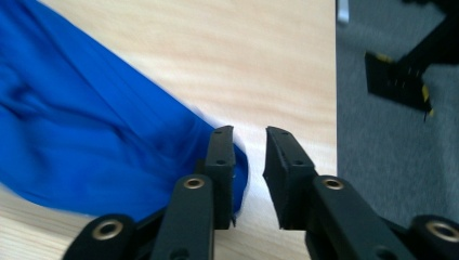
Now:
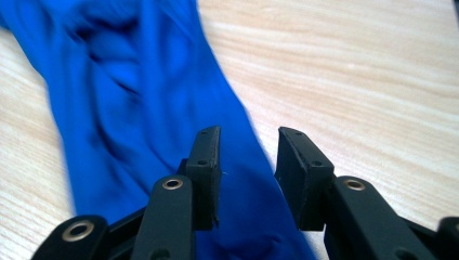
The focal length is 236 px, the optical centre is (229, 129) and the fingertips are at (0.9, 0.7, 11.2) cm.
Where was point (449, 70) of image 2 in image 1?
[319, 94]
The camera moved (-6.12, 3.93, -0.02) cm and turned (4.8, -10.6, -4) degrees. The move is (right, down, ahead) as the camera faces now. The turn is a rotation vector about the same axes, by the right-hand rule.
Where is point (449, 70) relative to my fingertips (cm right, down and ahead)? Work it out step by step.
Match in image 1: (319, 94)
Lens distortion: small
Without the rotation = (319, 94) rotated by (-4.8, 10.6, 4) degrees = (374, 120)
Disparity in x = 374 − 449 = -75 px
Pixels from centre = 374 − 229 = 145 px
Depth = (focal length × move right − pixels from centre × move ahead) / disparity = (236 × (-6.12) − 145 × (-0.02)) / (-75) = (-1444.32 − (-2.9)) / (-75) = -1441.42 / (-75) = 19.2 cm
Right of the camera ≈ 18.1 cm
Down from the camera ≈ -4.8 cm
Offset = (right, down, depth) − fingertips = (18.1, -4.8, 19.2) − (0.9, 0.7, 11.2) = (17.2, -5.5, 8.0) cm
If I closed now, would that point be between the fingertips? no
